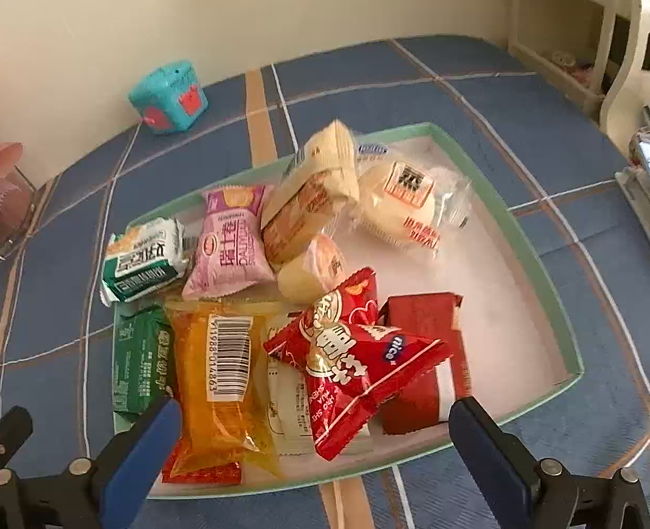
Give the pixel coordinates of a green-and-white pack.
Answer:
[144, 258]

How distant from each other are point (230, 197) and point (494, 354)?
0.209 metres

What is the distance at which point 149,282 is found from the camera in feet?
0.667

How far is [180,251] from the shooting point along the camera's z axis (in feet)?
0.690

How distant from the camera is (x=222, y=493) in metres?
0.132

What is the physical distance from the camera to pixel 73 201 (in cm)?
36.3

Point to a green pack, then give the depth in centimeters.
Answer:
(141, 361), 17.1 centimeters

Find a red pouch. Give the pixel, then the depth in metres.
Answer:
(353, 352), 0.128 metres

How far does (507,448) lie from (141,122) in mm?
598

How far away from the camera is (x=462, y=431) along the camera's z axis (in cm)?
8.8

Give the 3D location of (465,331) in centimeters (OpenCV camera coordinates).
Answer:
(8.8, 4.0, 18.5)

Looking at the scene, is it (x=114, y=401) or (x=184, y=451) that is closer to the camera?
(x=184, y=451)

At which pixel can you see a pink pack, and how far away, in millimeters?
[231,244], 204 millimeters

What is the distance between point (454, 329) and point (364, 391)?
0.228 feet

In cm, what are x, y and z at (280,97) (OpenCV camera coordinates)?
(-5.4, -21.2, 36.6)

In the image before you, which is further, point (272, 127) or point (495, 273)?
point (272, 127)

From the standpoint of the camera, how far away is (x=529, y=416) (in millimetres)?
150

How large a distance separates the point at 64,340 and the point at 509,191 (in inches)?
17.29

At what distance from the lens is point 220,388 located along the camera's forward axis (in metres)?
0.142

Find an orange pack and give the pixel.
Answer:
(222, 383)

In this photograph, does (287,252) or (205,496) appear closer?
(205,496)

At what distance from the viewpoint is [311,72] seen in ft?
1.305

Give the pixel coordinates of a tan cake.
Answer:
(312, 190)
